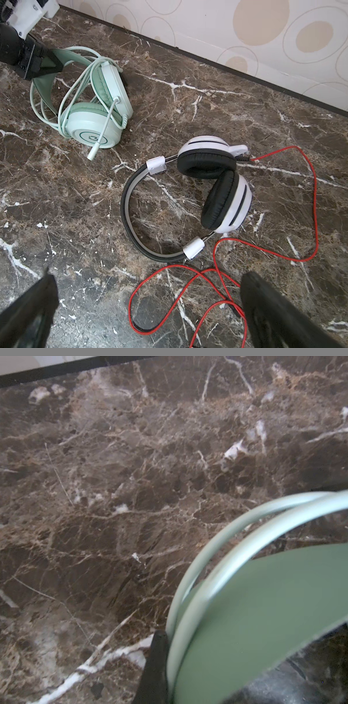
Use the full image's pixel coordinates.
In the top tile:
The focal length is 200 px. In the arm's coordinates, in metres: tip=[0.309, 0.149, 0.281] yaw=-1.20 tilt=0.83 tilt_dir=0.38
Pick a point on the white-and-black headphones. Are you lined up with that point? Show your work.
White-and-black headphones: at (227, 204)
Where the gripper would land if lowered vertically: (150, 259)
Error right in the picture: about 0.112 m
Error up in the picture: about 0.070 m
Picture right, in the arm's axes = (cos(yaw), sin(yaw)) = (cos(-1.20), sin(-1.20)) = (0.362, -0.932)
Picture up, in the arm's axes = (-sin(yaw), cos(yaw)) = (0.932, 0.362)
Move = error right * picture right + error up * picture up = 0.112 * (0.362, -0.932) + 0.070 * (0.932, 0.362) = (0.106, -0.079) m
New position = tip + move = (0.309, 0.149) + (0.106, -0.079) = (0.415, 0.070) m
Distance to move = sqrt(0.106^2 + (-0.079)^2) = 0.132 m
Lined up (within 0.02 m)? 0.132 >= 0.02, so no
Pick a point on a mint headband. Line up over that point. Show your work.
Mint headband: at (42, 90)
Where the gripper would land if lowered vertically: (150, 259)
Error right in the picture: about -0.216 m
Error up in the picture: about 0.301 m
Picture right, in the arm's axes = (cos(yaw), sin(yaw)) = (cos(-1.20), sin(-1.20)) = (0.362, -0.932)
Picture up, in the arm's axes = (-sin(yaw), cos(yaw)) = (0.932, 0.362)
Move = error right * picture right + error up * picture up = -0.216 * (0.362, -0.932) + 0.301 * (0.932, 0.362) = (0.202, 0.310) m
New position = tip + move = (0.309, 0.149) + (0.202, 0.310) = (0.511, 0.459) m
Distance to move = sqrt(0.202^2 + 0.310^2) = 0.370 m
Lined up before moving (within 0.02 m)? 0.370 >= 0.02, so no
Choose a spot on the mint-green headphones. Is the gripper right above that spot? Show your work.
Mint-green headphones: at (94, 120)
Where the gripper would land if lowered vertically: (150, 259)
Error right in the picture: about -0.094 m
Error up in the picture: about 0.213 m
Picture right, in the arm's axes = (cos(yaw), sin(yaw)) = (cos(-1.20), sin(-1.20)) = (0.362, -0.932)
Picture up, in the arm's axes = (-sin(yaw), cos(yaw)) = (0.932, 0.362)
Move = error right * picture right + error up * picture up = -0.094 * (0.362, -0.932) + 0.213 * (0.932, 0.362) = (0.164, 0.165) m
New position = tip + move = (0.309, 0.149) + (0.164, 0.165) = (0.473, 0.314) m
Distance to move = sqrt(0.164^2 + 0.165^2) = 0.233 m
Lined up (within 0.02 m)? 0.233 >= 0.02, so no
